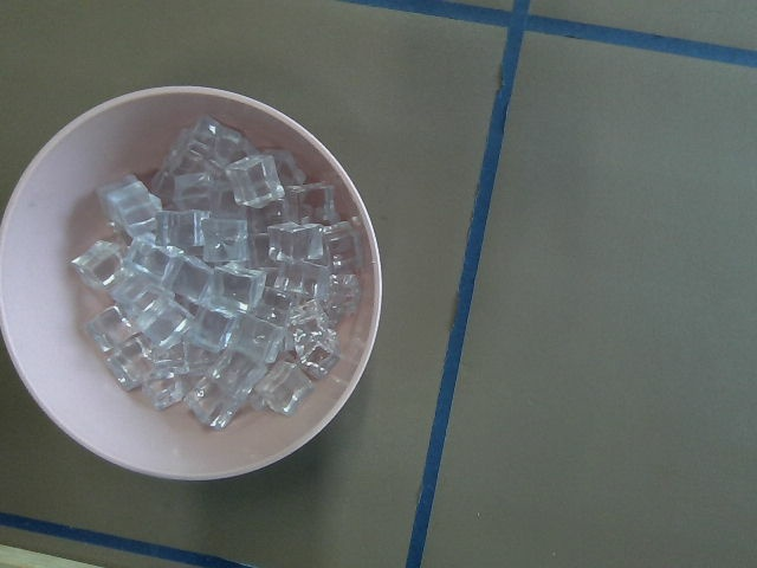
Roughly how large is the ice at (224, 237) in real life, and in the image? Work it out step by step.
Actual size ~ 2.4 cm
Edges: (223, 219), (226, 262)
Size in pixels = sqrt((226 - 223)**2 + (262 - 219)**2) = 43 px
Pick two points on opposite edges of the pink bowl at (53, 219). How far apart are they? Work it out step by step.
Actual size ~ 20.0 cm
Edges: (190, 86), (190, 478)
Size in pixels = 478 - 86 = 392 px
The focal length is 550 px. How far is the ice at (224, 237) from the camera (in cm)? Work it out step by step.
Distance from the camera = focal length * actual size / size in pixels = 550 * 2.4 / 43 = 30.7 cm
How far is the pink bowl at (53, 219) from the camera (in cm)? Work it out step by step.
Distance from the camera = focal length * actual size / size in pixels = 550 * 20.0 / 392 = 28.1 cm
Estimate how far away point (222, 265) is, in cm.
31.5
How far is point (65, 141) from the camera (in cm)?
27.7
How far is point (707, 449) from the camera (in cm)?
36.3
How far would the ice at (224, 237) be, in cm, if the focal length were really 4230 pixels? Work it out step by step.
Distance from the camera = focal length * actual size / size in pixels = 4230 * 2.4 / 43 = 236.1 cm
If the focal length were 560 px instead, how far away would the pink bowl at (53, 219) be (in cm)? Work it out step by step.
Distance from the camera = focal length * actual size / size in pixels = 560 * 20.0 / 392 = 28.6 cm
